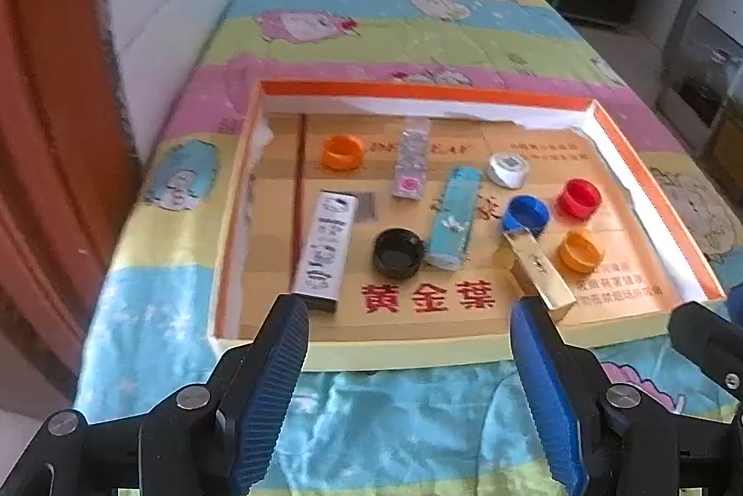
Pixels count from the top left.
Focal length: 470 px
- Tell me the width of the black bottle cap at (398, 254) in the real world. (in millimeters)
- 30 millimeters.
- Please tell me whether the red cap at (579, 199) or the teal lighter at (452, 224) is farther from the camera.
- The red cap.
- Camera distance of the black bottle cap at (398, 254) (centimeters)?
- 27.5 centimeters.
